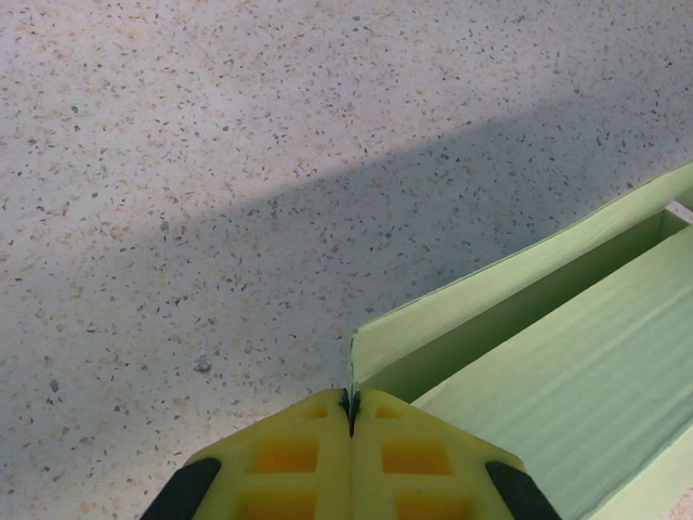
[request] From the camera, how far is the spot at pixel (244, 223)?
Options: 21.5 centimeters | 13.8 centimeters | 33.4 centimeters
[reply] 21.5 centimeters
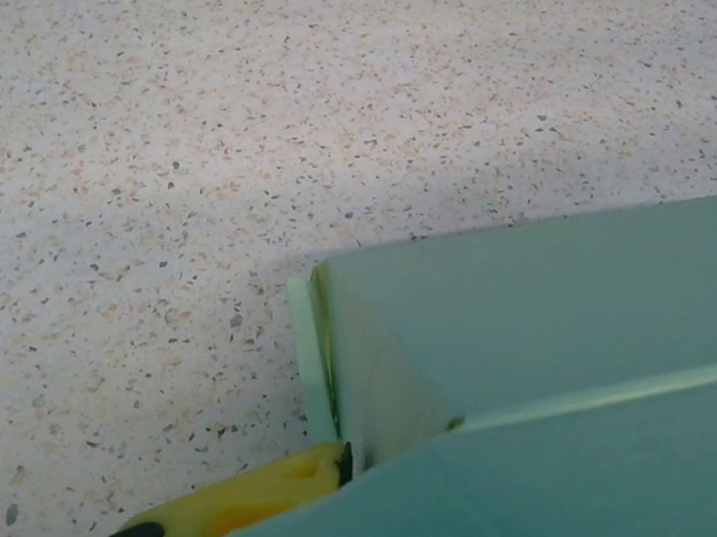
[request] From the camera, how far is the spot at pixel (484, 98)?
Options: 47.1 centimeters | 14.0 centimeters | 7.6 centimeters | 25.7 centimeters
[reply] 25.7 centimeters
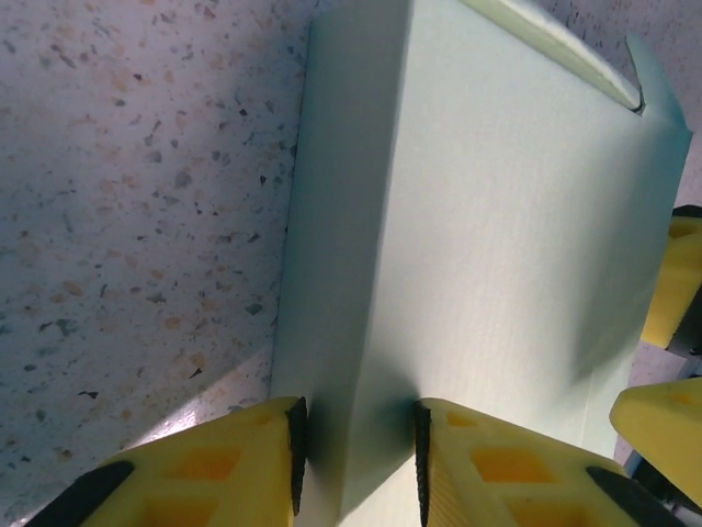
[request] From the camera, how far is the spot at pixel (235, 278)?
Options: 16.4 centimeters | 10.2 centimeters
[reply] 10.2 centimeters
